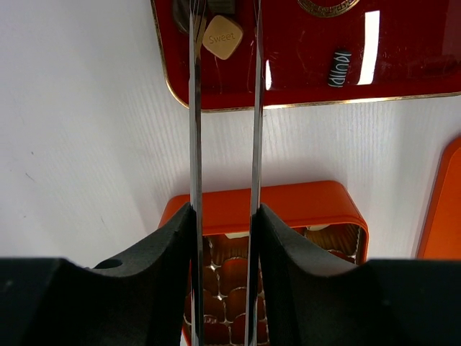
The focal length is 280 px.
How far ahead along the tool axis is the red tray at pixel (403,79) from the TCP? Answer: ~0.113 meters
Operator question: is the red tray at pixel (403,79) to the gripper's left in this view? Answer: no
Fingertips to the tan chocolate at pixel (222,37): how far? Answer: ~0.123 meters
